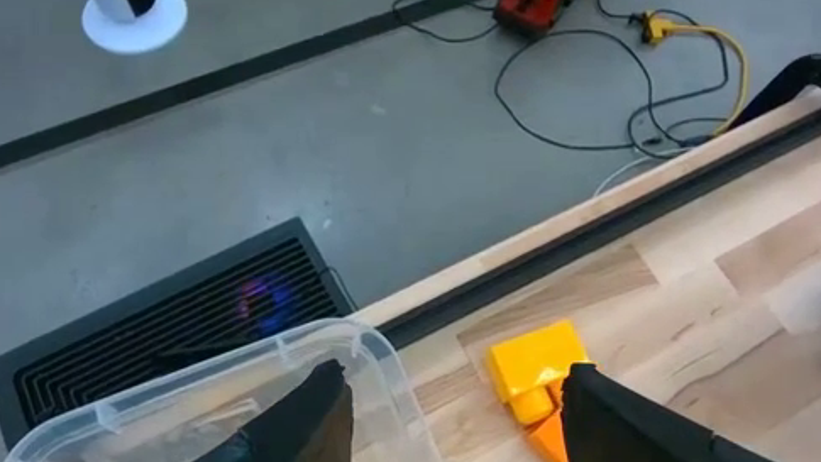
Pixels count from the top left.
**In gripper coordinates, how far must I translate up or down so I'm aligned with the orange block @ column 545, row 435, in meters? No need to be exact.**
0.16 m down

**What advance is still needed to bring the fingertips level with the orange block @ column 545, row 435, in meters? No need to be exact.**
0.22 m

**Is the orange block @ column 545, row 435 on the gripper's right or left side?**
Right

